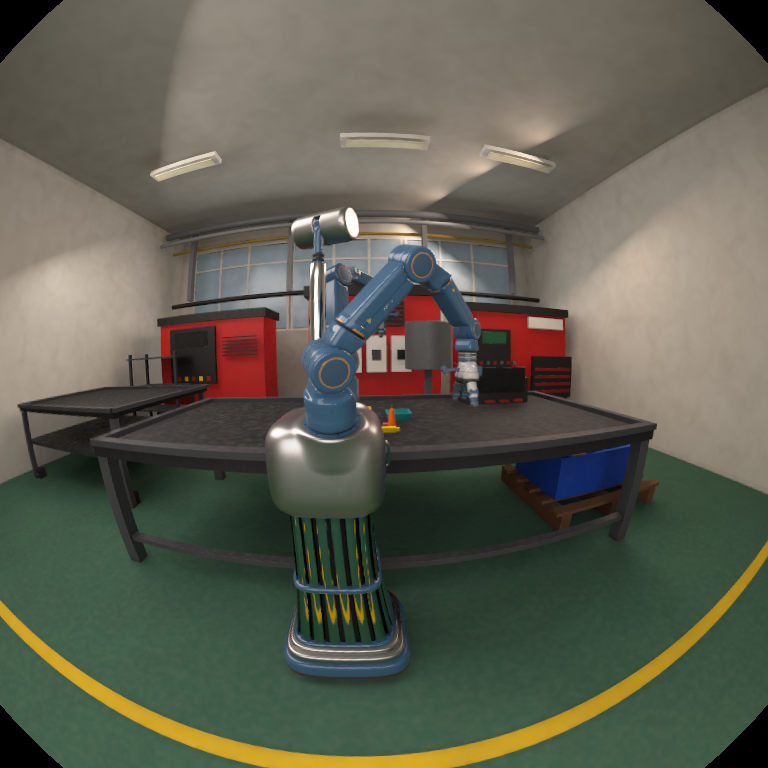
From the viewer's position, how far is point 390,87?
2.226 m

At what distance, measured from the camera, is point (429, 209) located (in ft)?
18.575

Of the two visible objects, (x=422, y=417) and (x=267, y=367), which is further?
(x=267, y=367)

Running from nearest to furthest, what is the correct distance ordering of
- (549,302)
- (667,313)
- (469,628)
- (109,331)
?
(469,628), (667,313), (109,331), (549,302)

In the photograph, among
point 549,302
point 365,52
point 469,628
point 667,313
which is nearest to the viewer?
point 469,628

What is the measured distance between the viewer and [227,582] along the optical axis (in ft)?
4.468

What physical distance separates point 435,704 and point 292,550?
1.381 m

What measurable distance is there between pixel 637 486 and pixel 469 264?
622.9 cm

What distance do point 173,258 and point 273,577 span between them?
7.473 m

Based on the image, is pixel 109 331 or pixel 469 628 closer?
pixel 469 628

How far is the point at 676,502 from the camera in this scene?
5.588 feet

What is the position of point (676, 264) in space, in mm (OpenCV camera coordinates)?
(3901, -1594, 2429)

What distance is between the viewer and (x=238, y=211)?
5.101 meters

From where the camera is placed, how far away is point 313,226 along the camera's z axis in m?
0.845

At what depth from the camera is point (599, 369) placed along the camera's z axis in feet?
14.357

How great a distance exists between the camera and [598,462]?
195.4cm

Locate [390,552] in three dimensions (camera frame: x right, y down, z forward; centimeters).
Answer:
(4.4, 112.9, 180.4)

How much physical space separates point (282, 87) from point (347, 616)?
442.6cm

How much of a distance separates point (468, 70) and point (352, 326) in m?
3.525

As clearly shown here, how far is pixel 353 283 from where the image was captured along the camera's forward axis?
120.4cm

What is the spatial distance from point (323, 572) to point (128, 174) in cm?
585.7

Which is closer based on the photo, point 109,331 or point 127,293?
point 109,331

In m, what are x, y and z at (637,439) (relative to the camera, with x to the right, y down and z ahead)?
(1.589, 0.348, 1.399)
